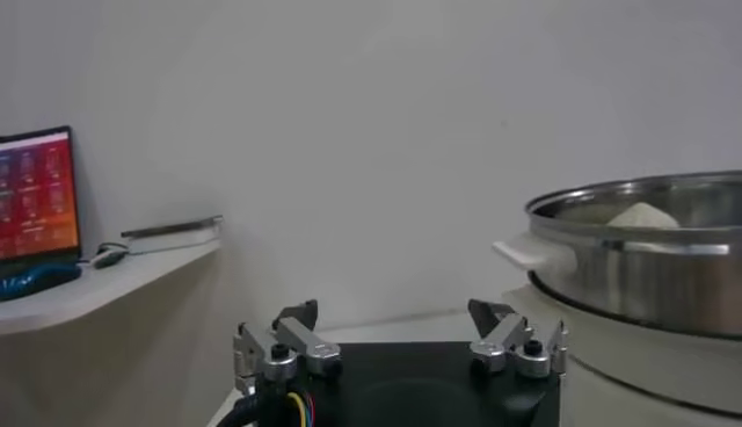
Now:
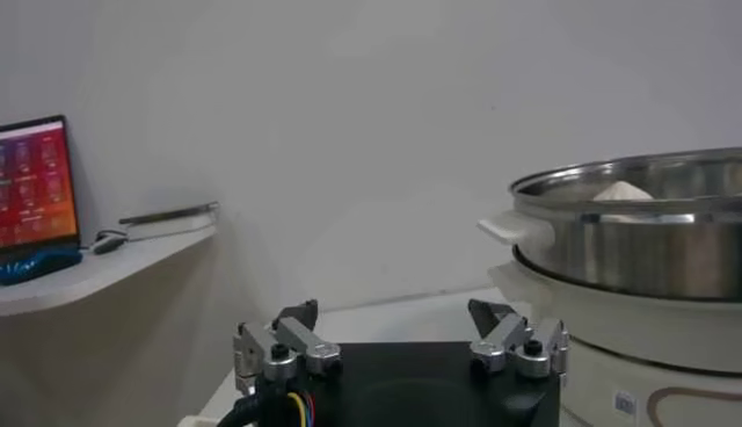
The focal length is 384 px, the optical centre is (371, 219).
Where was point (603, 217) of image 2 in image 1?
[627, 244]
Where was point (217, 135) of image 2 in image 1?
[223, 147]
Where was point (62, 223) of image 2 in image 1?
[63, 234]
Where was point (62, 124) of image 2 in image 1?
[67, 135]
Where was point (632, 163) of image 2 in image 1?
[654, 183]
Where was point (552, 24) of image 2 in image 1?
[564, 40]
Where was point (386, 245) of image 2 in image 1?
[393, 261]
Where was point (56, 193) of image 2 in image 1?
[59, 204]
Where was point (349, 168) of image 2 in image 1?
[356, 183]
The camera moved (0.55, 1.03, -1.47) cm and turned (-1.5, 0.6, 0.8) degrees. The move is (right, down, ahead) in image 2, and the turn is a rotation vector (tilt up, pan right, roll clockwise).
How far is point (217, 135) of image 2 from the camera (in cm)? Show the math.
Match in image 1: (223, 147)
Lens distortion: small
Without the rotation = (223, 147) rotated by (1.5, -0.6, -0.8) degrees = (217, 138)
Disparity in y = 138 - 135 = 3 px, too small to triangulate
Depth ≈ 69.2 cm
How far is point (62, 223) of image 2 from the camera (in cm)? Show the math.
Match in image 1: (63, 234)
Lens distortion: small
Without the rotation = (63, 234) rotated by (1.5, -0.6, -0.8) degrees = (57, 228)
Disparity in x = 57 - 62 = -5 px, too small to triangulate
Depth ≈ 68.2 cm
